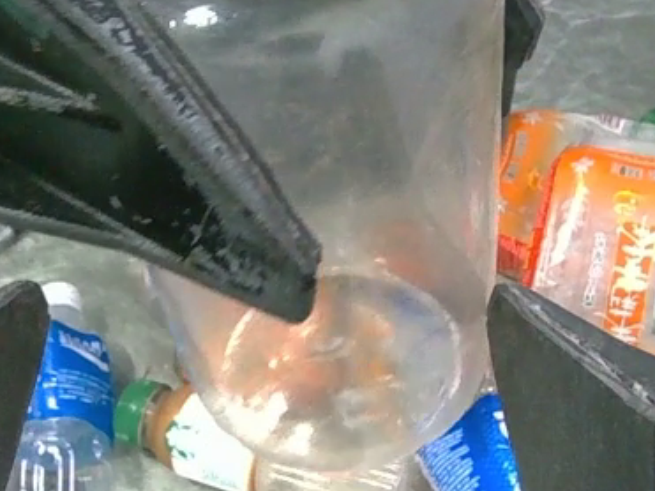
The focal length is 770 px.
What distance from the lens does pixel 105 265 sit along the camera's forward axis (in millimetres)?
566

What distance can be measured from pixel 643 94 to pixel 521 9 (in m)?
0.528

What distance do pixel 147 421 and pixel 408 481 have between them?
0.149 metres

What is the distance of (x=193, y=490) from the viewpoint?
0.454 m

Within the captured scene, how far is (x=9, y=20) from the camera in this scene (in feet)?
0.306

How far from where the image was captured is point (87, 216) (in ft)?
0.365

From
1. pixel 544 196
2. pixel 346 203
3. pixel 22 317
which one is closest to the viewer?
pixel 346 203

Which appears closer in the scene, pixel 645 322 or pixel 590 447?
pixel 590 447

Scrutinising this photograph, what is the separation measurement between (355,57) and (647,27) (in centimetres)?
65.8

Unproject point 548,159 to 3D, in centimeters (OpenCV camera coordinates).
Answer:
(14.0, -5.5, 49.2)

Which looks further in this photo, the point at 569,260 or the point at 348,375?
the point at 569,260

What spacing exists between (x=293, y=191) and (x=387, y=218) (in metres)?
0.017

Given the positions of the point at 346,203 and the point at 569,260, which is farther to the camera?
the point at 569,260

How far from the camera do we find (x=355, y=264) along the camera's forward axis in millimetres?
122

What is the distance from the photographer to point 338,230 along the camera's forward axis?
117mm

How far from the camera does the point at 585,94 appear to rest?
2.063 ft

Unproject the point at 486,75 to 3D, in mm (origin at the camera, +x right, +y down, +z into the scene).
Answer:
(24, -26, 118)

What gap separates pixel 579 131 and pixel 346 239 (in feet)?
1.384

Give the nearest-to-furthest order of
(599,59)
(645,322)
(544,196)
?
1. (645,322)
2. (544,196)
3. (599,59)

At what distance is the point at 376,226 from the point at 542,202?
1.122 ft

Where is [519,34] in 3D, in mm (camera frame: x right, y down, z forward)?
(37, -41, 149)

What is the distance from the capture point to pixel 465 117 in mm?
117

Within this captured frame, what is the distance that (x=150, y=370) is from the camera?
50.6 cm
